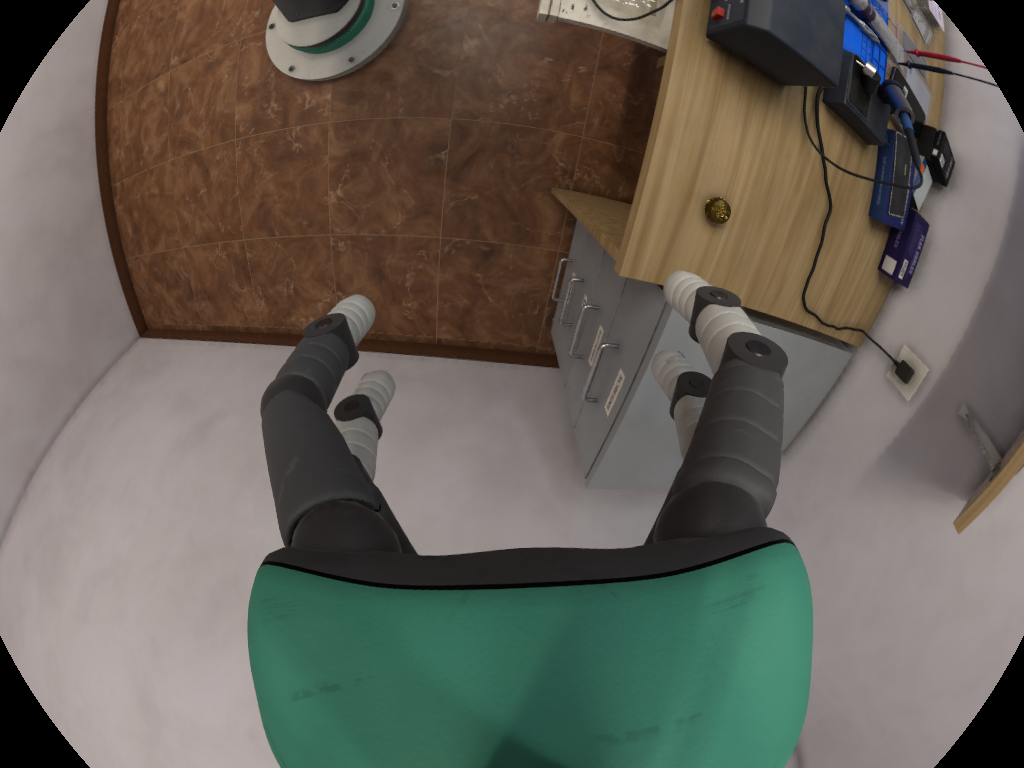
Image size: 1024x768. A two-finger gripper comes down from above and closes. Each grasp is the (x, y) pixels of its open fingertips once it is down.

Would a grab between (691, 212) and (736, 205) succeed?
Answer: Yes

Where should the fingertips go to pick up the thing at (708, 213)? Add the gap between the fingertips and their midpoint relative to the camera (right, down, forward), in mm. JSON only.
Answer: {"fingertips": [[707, 227], [721, 190]], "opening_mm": 54, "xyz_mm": [256, -220, 343]}

